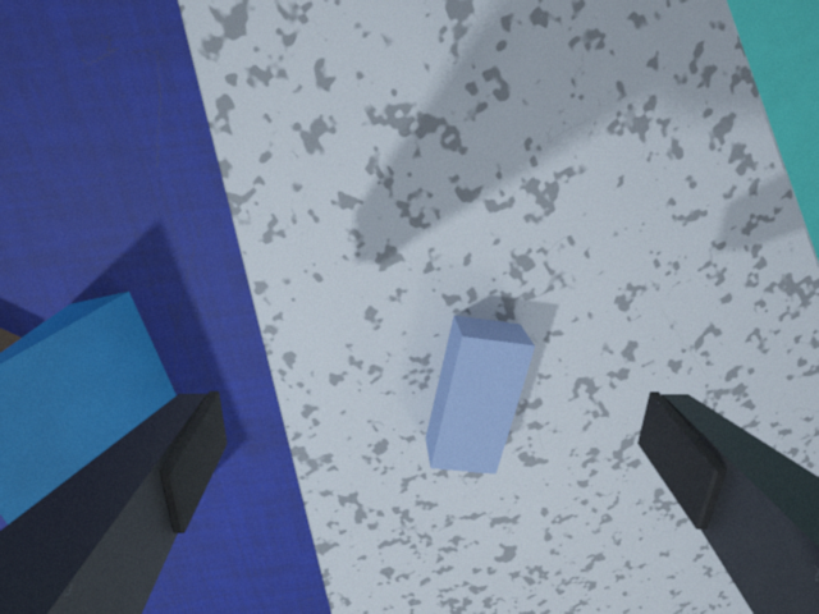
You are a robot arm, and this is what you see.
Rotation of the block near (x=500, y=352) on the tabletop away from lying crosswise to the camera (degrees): 80
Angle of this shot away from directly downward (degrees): 23
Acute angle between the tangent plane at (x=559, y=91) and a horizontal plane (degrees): 0
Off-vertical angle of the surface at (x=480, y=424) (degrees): 90
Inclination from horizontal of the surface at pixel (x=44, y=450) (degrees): 71
